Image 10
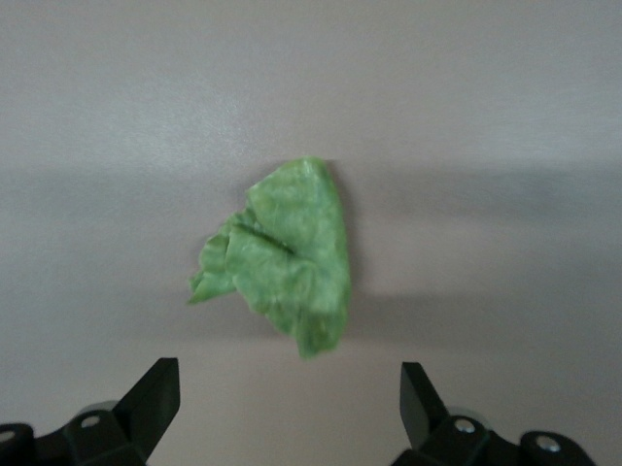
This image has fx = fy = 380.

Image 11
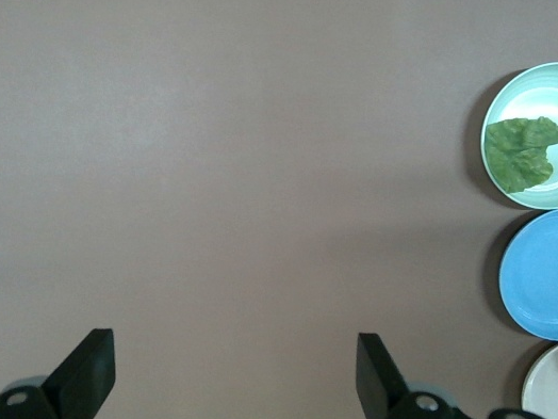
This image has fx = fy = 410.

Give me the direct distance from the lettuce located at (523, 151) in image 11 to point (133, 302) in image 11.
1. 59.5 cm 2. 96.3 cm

1

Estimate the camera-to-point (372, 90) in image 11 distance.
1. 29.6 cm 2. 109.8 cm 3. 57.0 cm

3

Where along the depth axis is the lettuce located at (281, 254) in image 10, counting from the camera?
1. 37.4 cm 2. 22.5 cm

2

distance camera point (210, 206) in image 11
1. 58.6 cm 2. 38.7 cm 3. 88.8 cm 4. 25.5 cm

1

